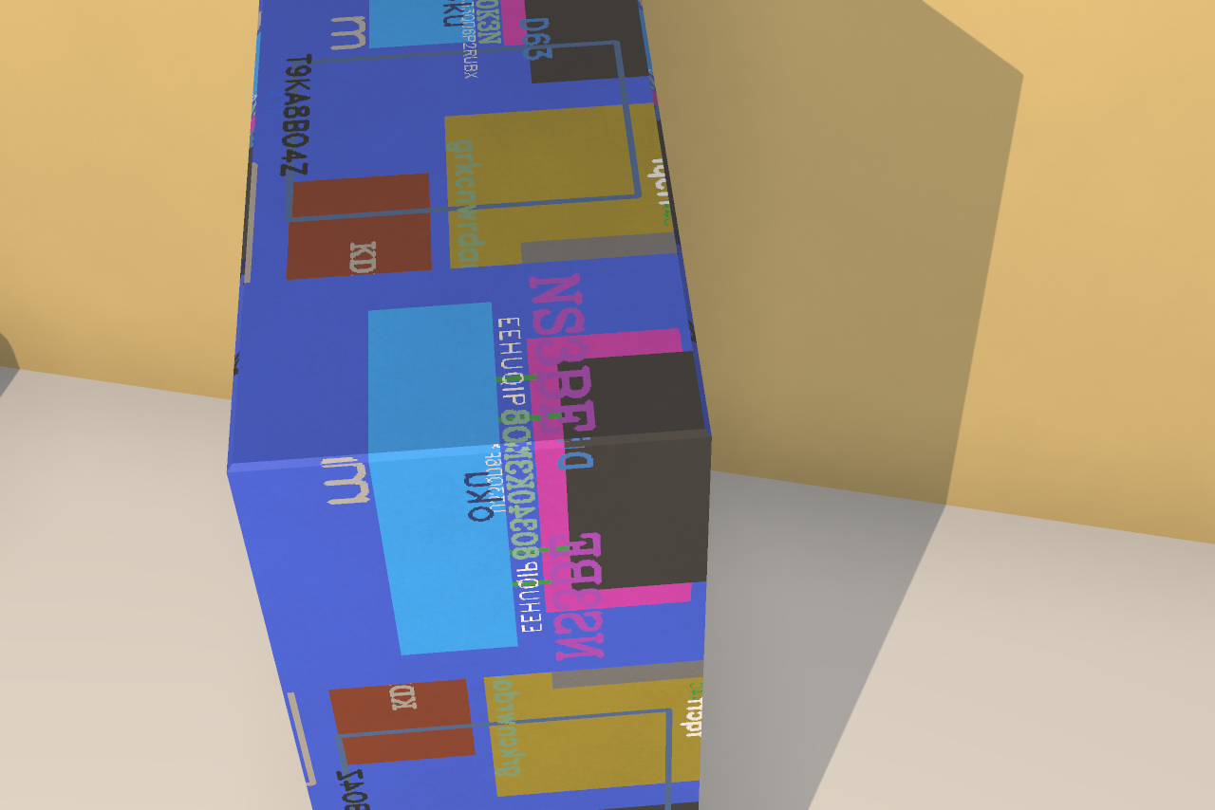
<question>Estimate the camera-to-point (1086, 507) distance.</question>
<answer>Estimated at 48.8 cm.</answer>
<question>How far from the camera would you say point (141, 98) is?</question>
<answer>Point (141, 98) sits about 45.1 cm away.</answer>
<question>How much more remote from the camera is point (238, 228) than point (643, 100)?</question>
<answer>Just about 18.3 cm.</answer>
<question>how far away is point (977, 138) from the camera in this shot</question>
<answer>Around 40.9 cm.</answer>
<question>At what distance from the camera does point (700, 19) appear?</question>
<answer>40.1 cm.</answer>
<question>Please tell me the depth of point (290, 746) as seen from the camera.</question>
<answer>Maybe 45.1 cm.</answer>
